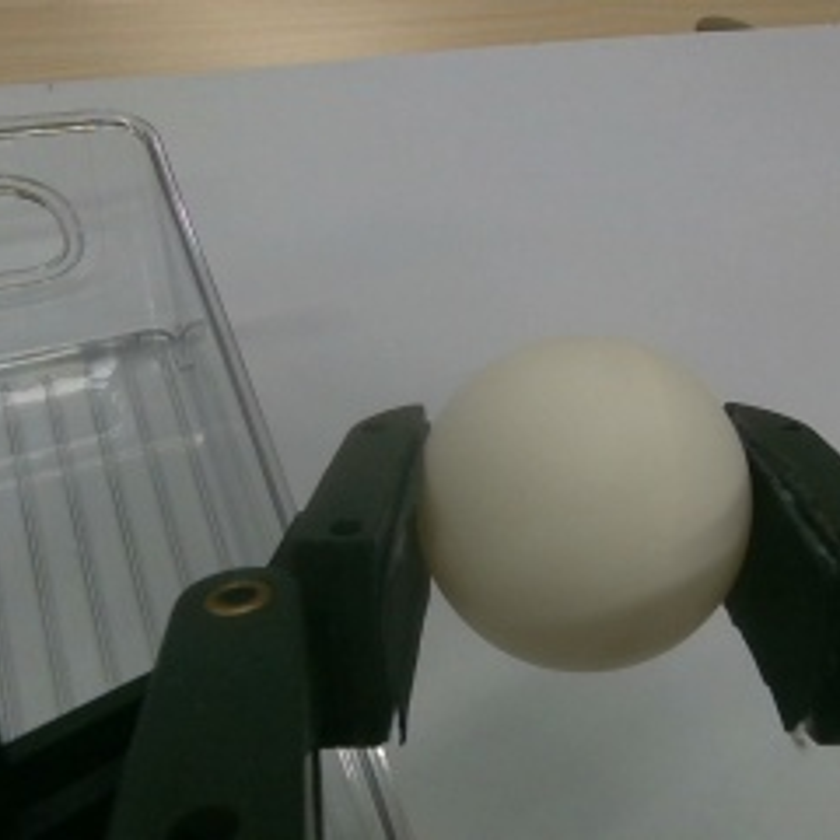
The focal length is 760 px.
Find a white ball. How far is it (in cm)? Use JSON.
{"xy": [586, 512], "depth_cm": 6.9}
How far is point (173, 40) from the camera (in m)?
0.329
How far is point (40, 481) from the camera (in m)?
0.194
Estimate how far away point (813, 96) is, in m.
0.378
